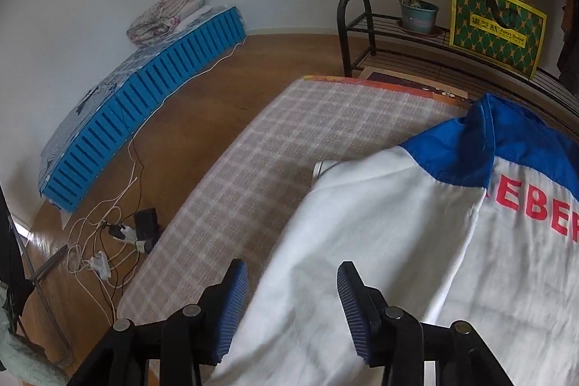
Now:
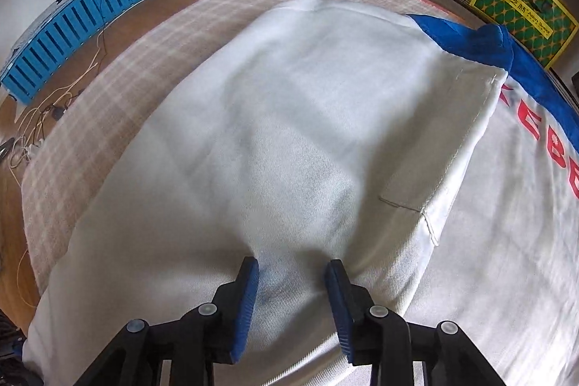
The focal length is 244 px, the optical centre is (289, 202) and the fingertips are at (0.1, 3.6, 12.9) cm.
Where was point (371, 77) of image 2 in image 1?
[382, 246]
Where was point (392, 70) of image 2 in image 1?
[396, 233]
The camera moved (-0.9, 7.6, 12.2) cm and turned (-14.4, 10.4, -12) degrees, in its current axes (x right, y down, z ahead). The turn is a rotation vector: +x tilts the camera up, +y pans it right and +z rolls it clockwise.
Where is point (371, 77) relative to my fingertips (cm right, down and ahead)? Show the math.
In image 1: (382, 246)
Lens distortion: too large to triangulate
Estimated depth ≈ 15.4 cm
Right of the camera ≈ 6.0 cm
Down from the camera ≈ -9.1 cm
From the fingertips = (right, down, depth) - fingertips = (6.0, -9.1, 15.4) - (0.1, 3.6, 12.9) = (5.9, -12.7, 2.5) cm
If I closed now, would that point be between the fingertips? no
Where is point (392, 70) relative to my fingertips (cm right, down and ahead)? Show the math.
In image 1: (396, 233)
Lens distortion: too large to triangulate
Estimated depth ≈ 15.7 cm
Right of the camera ≈ 8.0 cm
Down from the camera ≈ -10.3 cm
From the fingertips = (right, down, depth) - fingertips = (8.0, -10.3, 15.7) - (0.1, 3.6, 12.9) = (7.9, -13.9, 2.8) cm
If I closed now, would that point be between the fingertips? no
